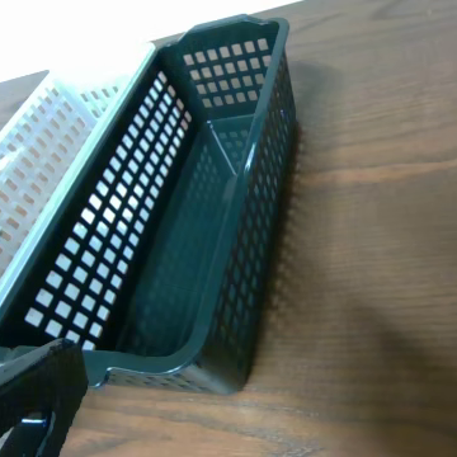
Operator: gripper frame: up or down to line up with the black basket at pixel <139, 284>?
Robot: down
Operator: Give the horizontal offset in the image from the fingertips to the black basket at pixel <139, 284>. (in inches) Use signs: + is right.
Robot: -4.1
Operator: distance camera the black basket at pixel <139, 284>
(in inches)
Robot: 12.3
